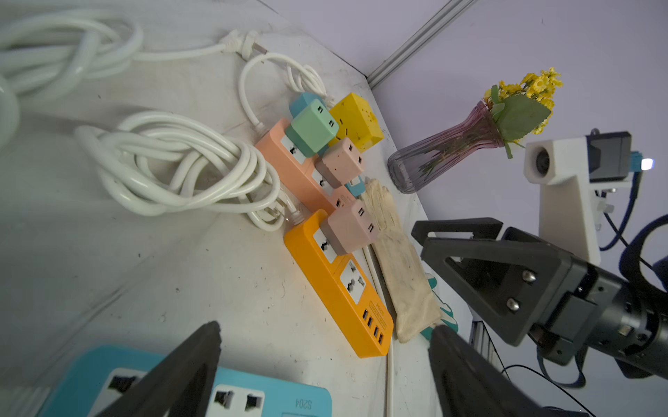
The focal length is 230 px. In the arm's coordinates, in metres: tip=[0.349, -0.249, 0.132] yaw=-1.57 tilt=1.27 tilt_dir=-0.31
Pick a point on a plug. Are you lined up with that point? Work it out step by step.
Plug: at (342, 164)
Where the gripper would land, going straight down: (210, 365)
Error right in the picture ≈ 0.066 m
Error up in the picture ≈ 0.184 m
Picture right, in the arm's axes = (cos(yaw), sin(yaw)) = (cos(-1.57), sin(-1.57)) = (0.001, -1.000)
Picture up, in the arm's axes = (-sin(yaw), cos(yaw)) = (1.000, 0.001)
Move = error right · picture right + error up · picture up = 0.066 · (0.001, -1.000) + 0.184 · (1.000, 0.001) = (0.184, -0.066) m
Goal = tip + move = (0.349, -0.249) + (0.184, -0.066) = (0.533, -0.315) m
Distance to move = √(0.184² + (-0.066)²) = 0.195 m
Lined up (within 0.02 m)? 0.195 ≥ 0.02, so no
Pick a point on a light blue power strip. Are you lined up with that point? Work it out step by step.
Light blue power strip: at (291, 398)
Where the gripper would land, going straight down: (210, 365)
Error right in the picture ≈ 0.048 m
Error up in the picture ≈ -0.017 m
Picture right, in the arm's axes = (cos(yaw), sin(yaw)) = (cos(-1.57), sin(-1.57)) = (0.001, -1.000)
Picture up, in the arm's axes = (-sin(yaw), cos(yaw)) = (1.000, 0.001)
Move = error right · picture right + error up · picture up = 0.048 · (0.001, -1.000) + (-0.017) · (1.000, 0.001) = (-0.017, -0.048) m
Goal = tip + move = (0.349, -0.249) + (-0.017, -0.048) = (0.332, -0.297) m
Distance to move = √((-0.017)² + (-0.048)²) = 0.051 m
Lined up (within 0.02 m)? 0.051 ≥ 0.02, so no
